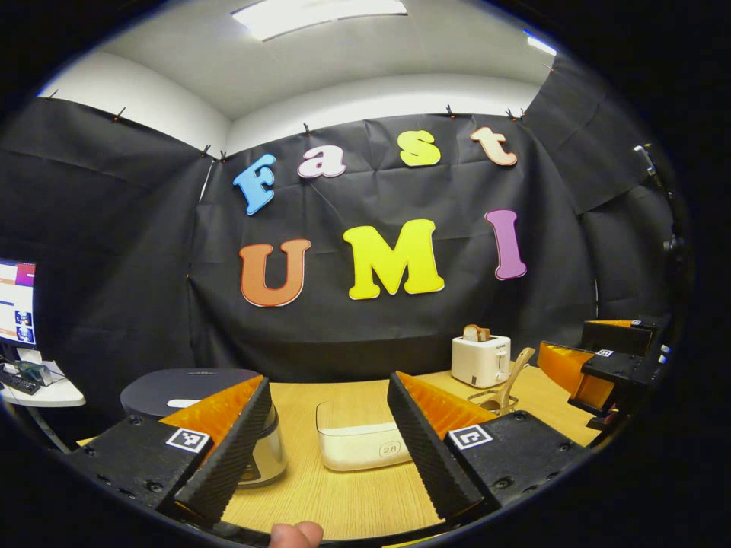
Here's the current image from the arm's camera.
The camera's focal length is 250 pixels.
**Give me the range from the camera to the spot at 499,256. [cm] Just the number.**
72.2

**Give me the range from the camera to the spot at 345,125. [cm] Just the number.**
93.3

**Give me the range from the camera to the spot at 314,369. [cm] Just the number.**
76.9

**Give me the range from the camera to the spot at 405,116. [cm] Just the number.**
87.8

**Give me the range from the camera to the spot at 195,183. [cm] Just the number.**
92.1

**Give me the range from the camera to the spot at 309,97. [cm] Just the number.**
133.4

